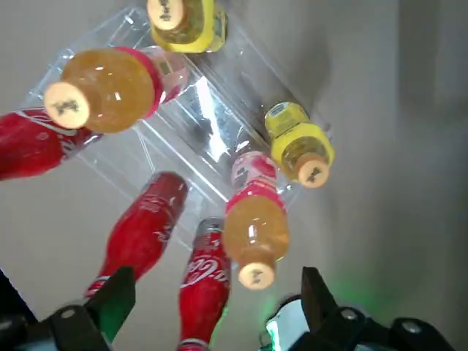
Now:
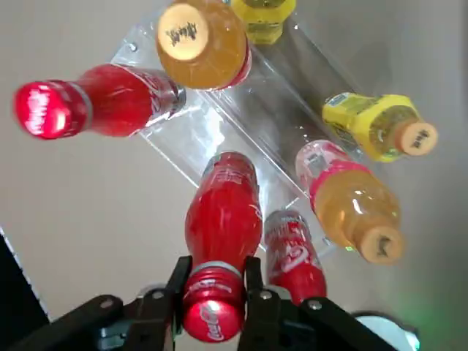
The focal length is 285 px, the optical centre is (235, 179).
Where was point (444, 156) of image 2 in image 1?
[378, 162]
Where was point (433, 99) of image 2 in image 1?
[370, 110]
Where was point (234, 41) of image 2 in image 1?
[136, 90]
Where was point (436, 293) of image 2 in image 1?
[367, 279]
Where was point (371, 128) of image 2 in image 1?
[283, 154]
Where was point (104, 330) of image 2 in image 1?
on the gripper
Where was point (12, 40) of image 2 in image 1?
out of view
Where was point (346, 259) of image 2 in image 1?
[288, 249]
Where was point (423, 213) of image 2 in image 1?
[358, 211]
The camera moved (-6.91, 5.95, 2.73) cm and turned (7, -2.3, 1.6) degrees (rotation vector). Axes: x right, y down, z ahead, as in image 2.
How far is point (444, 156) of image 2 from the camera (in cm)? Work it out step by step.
Match in image 1: (378, 162)
Lens distortion: small
Corrected for the turn = (378, 162) rotated by (-7, 2.3, -1.6) degrees = (392, 193)
Shift in x = 392 - 444 = -52 px
Pixels from centre = 392 - 235 = 157 px
Depth = (focal length * move right - pixels from centre * move ahead) / shift = (285 * (-6.91) - 157 * 2.73) / (-52) = (-1969.35 - 428.61) / (-52) = -2397.96 / (-52) = 46.1 cm
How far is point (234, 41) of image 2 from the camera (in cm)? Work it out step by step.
Match in image 1: (136, 90)
Lens distortion: small
Corrected for the turn = (136, 90) rotated by (-7, 2.3, -1.6) degrees = (149, 130)
Shift in y = 130 - 41 = 89 px
Pixels from centre = 130 - 179 = -49 px
Depth = (focal length * move down - pixels from centre * move ahead) / shift = (285 * 5.95 - (-49) * 2.73) / 89 = (1695.75 - (-133.77)) / 89 = 1829.52 / 89 = 20.6 cm
